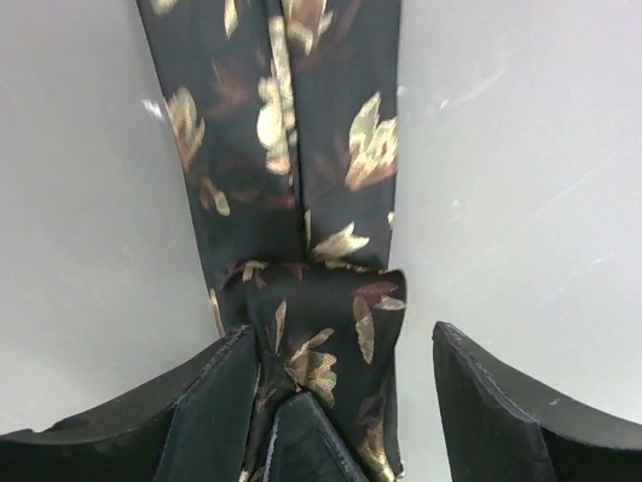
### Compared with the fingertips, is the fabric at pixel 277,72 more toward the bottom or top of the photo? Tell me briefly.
The fabric at pixel 277,72 is closer to the top edge than the fingertips.

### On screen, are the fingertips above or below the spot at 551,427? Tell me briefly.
The fingertips appear above the spot at 551,427 in the picture.

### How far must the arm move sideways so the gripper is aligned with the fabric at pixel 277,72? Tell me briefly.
2.0 cm left or so.

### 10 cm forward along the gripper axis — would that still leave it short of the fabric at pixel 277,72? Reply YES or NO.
NO

